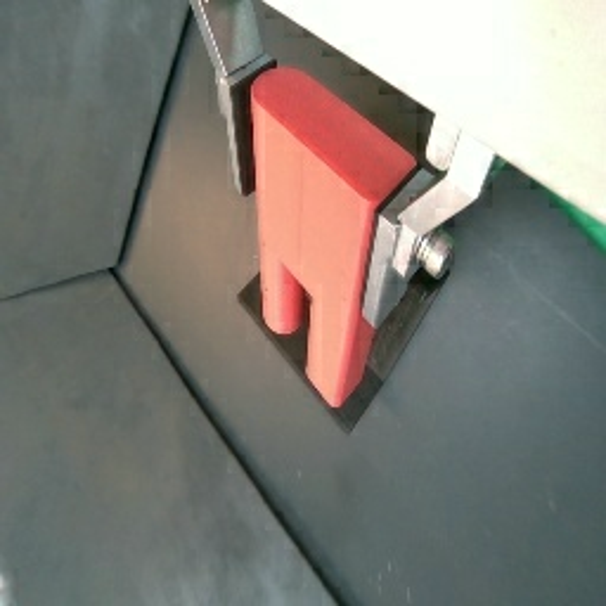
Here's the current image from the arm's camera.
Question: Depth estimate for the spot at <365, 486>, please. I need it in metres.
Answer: Estimated at 0.303 m.

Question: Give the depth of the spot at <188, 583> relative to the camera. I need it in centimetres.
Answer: I'd estimate 32.5 cm.

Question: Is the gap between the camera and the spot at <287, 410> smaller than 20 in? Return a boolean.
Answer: True

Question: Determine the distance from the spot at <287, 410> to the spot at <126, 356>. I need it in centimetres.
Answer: Around 19.1 cm, point to point.

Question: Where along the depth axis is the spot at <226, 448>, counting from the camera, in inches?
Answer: Close to 14.3 in.

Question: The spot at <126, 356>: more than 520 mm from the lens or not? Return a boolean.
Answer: False

